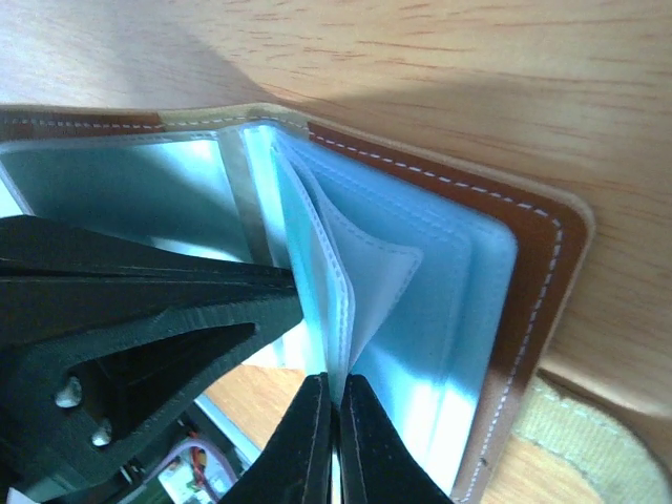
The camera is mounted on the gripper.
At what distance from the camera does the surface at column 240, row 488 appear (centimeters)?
5.3 centimeters

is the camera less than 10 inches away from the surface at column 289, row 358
yes

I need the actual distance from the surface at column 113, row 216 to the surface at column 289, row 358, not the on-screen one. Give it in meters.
0.078 meters

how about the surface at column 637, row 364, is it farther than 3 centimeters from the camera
yes

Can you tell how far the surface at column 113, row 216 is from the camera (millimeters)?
130 millimeters

